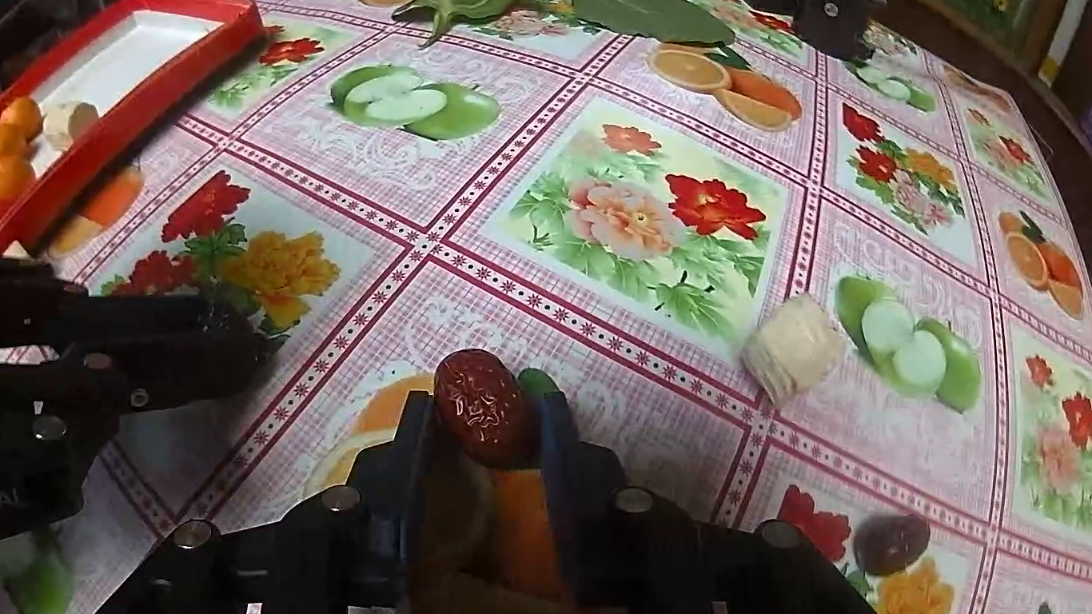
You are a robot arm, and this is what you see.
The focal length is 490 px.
How wide is the red jujube at pixel (480, 414), so I know how far to open the claw? I'd say 2.0 cm.
Where along the depth axis is the red jujube at pixel (480, 414), counting from the camera? Estimated at 11.2 cm.
Looking at this picture, how long is the red jujube at pixel (480, 414)? That's around 3.4 cm.
